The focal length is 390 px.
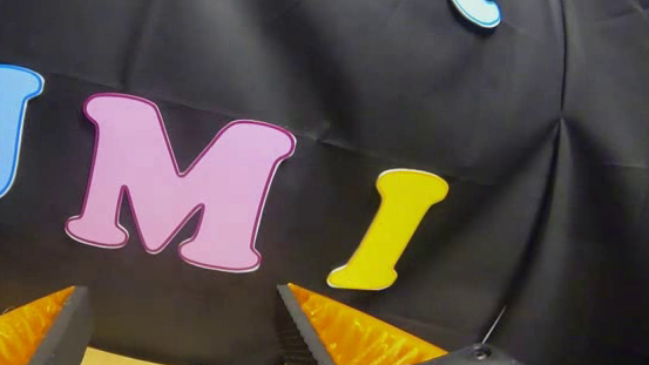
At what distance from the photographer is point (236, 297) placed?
69.0 cm

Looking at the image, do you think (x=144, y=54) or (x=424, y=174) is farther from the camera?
(x=424, y=174)

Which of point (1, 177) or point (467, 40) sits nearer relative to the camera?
point (1, 177)

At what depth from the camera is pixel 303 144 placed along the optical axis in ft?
2.127

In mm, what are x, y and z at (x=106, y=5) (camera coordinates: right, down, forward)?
(-341, -335, 475)

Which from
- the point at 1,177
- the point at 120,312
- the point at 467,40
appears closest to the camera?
the point at 1,177

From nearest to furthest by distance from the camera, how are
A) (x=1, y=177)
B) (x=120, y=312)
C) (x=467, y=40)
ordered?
(x=1, y=177) < (x=120, y=312) < (x=467, y=40)

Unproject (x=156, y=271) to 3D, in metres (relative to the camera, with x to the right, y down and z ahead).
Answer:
(-0.291, 0.195, 0.622)

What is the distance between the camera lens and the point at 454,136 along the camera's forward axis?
74.4cm

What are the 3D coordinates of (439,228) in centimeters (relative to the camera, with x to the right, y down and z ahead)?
(25.3, 11.3, 78.1)

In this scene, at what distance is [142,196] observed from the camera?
0.567m

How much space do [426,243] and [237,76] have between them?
0.540 meters

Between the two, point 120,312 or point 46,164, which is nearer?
point 46,164

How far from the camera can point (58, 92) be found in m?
0.478

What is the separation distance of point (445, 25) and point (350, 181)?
0.410m

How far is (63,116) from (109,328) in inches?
19.96

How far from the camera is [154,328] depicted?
668mm

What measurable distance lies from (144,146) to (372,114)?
0.403 metres

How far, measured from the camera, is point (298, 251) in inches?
27.50

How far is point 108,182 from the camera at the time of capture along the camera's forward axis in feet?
1.775

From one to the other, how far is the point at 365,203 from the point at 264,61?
34.5 centimetres

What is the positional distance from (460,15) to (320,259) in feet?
2.069

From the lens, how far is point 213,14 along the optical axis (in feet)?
1.785
